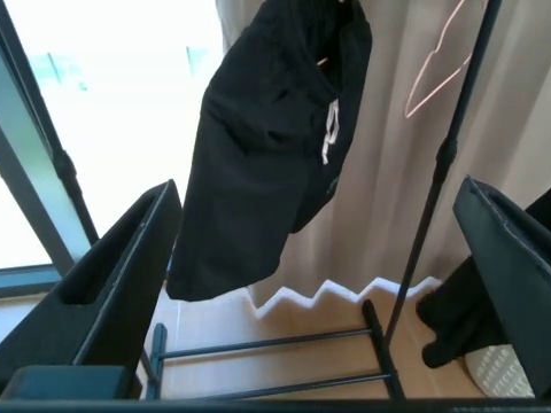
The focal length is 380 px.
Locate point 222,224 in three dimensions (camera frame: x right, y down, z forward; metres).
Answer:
(-0.079, 0.026, 0.558)

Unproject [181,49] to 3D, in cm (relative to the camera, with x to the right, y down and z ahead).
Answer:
(-23.2, -38.7, 93.6)

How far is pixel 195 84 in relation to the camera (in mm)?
998

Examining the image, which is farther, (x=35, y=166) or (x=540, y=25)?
(x=35, y=166)

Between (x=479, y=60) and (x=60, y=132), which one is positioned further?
(x=60, y=132)

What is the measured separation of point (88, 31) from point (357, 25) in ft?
2.084

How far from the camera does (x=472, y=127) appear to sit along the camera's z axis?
103.3 cm

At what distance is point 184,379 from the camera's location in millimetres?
1266

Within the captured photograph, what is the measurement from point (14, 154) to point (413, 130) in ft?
3.505

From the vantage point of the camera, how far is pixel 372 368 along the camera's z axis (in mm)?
1273

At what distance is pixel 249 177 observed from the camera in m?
0.558

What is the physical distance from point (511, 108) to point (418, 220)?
447mm

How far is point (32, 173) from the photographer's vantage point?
1.080m

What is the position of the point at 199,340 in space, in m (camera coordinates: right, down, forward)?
(-0.278, 0.485, 1.369)

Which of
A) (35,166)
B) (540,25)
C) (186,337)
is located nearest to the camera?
(540,25)

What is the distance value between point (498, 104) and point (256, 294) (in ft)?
3.259

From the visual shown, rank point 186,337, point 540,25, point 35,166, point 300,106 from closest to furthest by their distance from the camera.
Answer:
point 300,106
point 540,25
point 35,166
point 186,337

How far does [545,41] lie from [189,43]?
865mm

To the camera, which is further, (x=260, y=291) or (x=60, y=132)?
(x=260, y=291)

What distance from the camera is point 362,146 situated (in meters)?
1.038

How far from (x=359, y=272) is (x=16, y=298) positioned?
4.945ft

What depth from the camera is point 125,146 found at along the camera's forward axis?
3.677 ft

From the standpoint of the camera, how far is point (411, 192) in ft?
3.938
